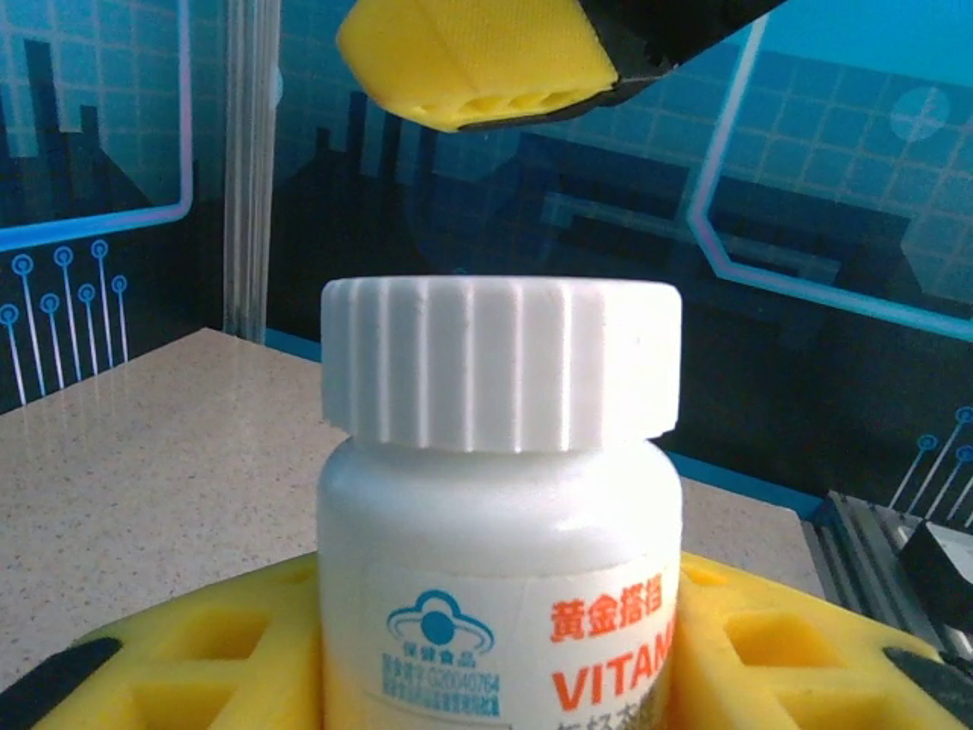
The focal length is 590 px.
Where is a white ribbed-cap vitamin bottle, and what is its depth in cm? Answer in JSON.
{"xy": [494, 487], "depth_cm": 5.3}
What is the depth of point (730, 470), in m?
0.665
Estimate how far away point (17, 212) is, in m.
0.471
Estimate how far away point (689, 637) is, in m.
0.067
